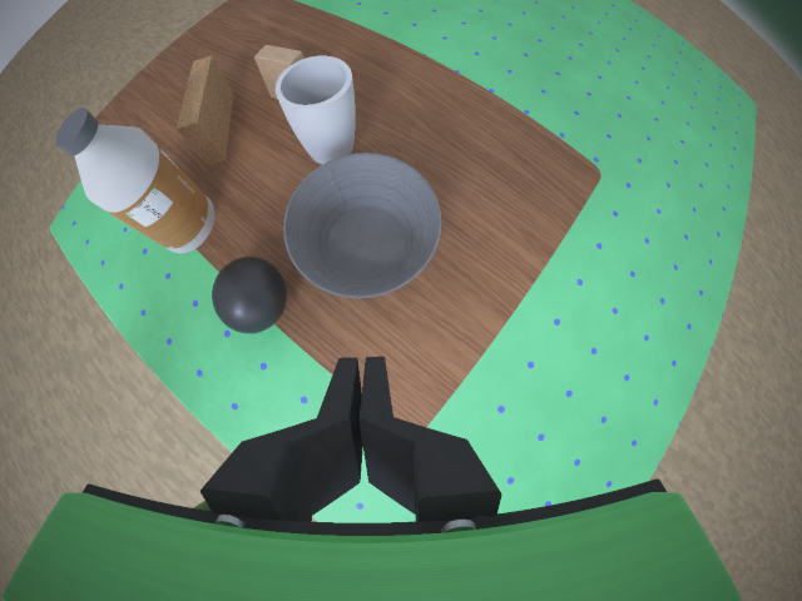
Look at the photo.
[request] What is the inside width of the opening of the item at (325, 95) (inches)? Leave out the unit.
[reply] 2.0
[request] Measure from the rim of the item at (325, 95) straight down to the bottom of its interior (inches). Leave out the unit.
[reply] 3.6
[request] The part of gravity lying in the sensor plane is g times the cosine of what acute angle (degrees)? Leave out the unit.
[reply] 79
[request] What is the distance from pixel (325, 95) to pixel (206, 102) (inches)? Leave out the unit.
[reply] 4.5
